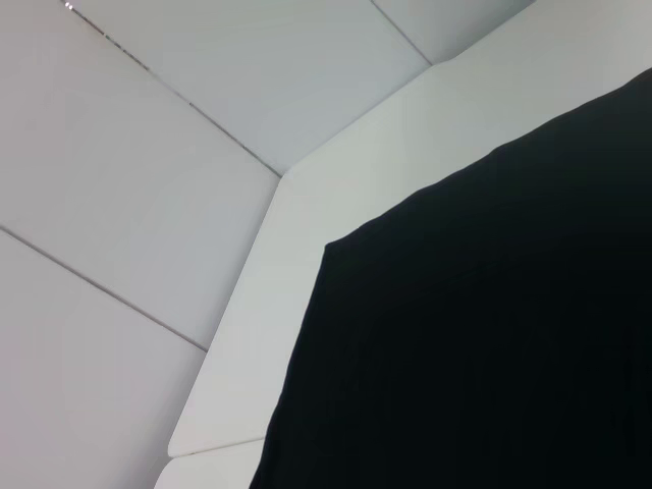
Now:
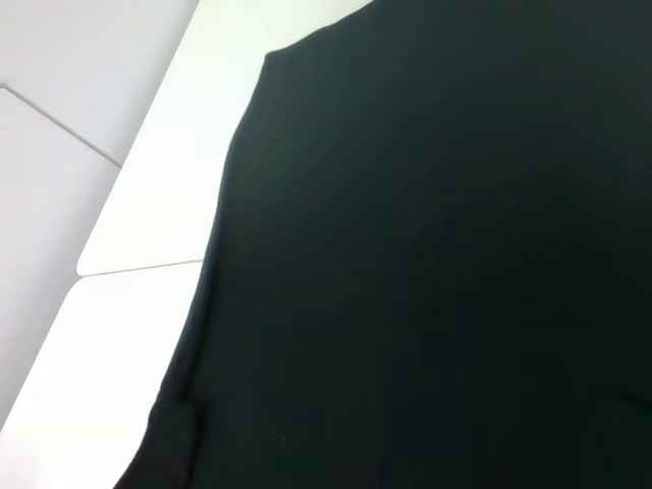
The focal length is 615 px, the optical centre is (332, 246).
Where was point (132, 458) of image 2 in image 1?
out of view
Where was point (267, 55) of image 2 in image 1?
[326, 246]
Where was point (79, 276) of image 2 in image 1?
[169, 457]
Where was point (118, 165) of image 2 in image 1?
[204, 349]
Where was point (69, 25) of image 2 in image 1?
[164, 235]
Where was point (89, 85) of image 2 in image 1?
[180, 281]
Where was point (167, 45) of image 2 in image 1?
[246, 240]
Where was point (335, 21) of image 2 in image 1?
[383, 211]
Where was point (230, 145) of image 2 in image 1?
[299, 324]
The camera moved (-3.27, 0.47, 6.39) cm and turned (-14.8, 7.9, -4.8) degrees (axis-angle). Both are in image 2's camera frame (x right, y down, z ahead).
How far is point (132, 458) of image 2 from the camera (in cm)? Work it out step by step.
Same point in image 1: out of view, so can't triangulate
Estimated depth ~ 52.5 cm
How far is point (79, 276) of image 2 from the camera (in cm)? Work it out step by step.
Same point in image 1: (169, 457)
Lens distortion: small
With the camera's turn undone = (169, 457) rotated by (14.8, -7.9, 4.8) degrees = (74, 279)
Disparity in x = 74 - 79 = -5 px, too small to triangulate
Estimated depth ~ 81.5 cm
